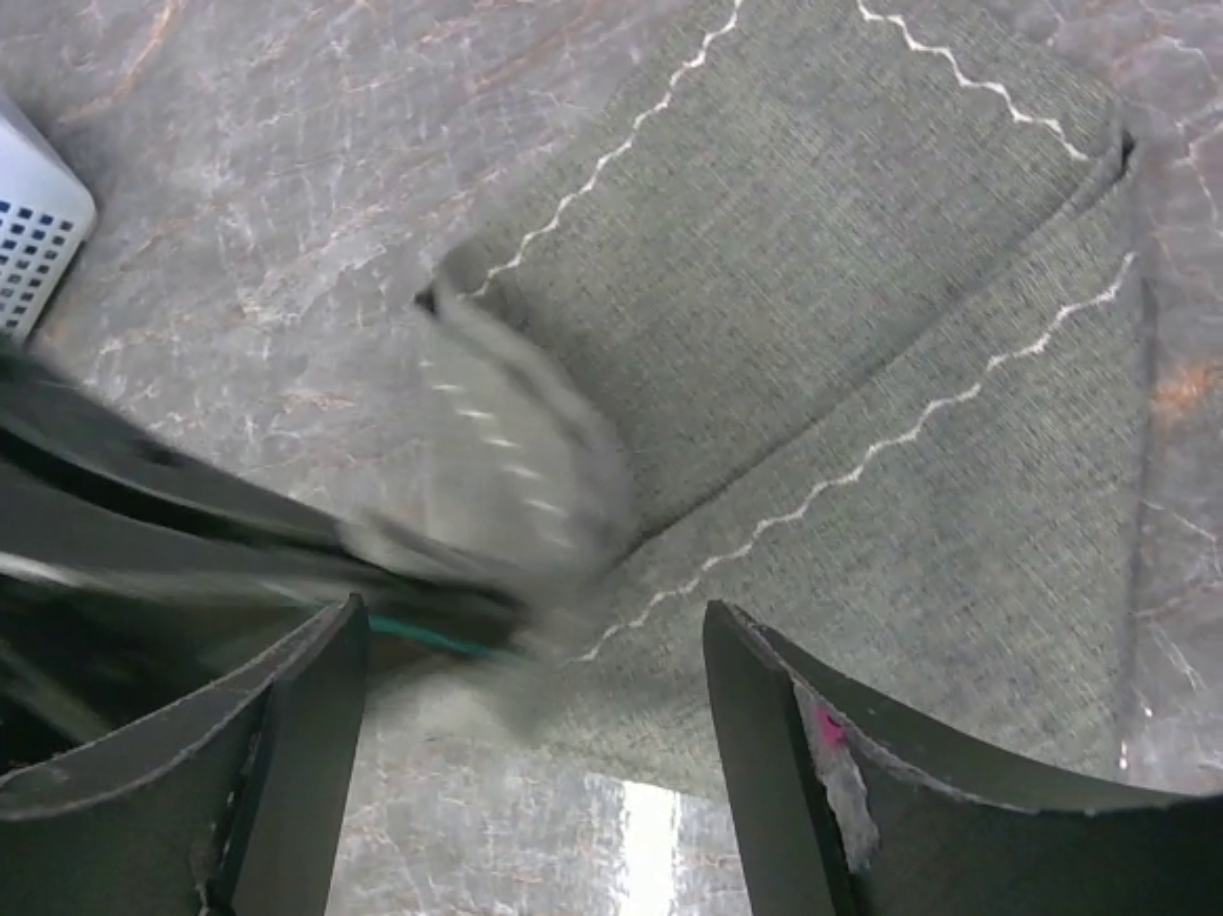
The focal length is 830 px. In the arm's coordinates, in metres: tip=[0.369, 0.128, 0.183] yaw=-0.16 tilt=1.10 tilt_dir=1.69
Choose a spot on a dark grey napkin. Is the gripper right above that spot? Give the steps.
Dark grey napkin: at (828, 264)
Going straight down, the gripper lands at: (759, 630)
Error right in the picture: about 0.033 m
Error up in the picture: about 0.129 m
Picture right, in the arm's axes = (cos(yaw), sin(yaw)) = (cos(-0.16), sin(-0.16)) = (0.987, -0.159)
Picture up, in the arm's axes = (-sin(yaw), cos(yaw)) = (0.159, 0.987)
Move = error right * picture right + error up * picture up = 0.033 * (0.987, -0.159) + 0.129 * (0.159, 0.987) = (0.053, 0.122) m
Target = tip + move = (0.369, 0.128) + (0.053, 0.122) = (0.422, 0.250) m
Length of the move = sqrt(0.053^2 + 0.122^2) = 0.133 m
Lined up (within 0.02 m)? 0.133 >= 0.02, so no
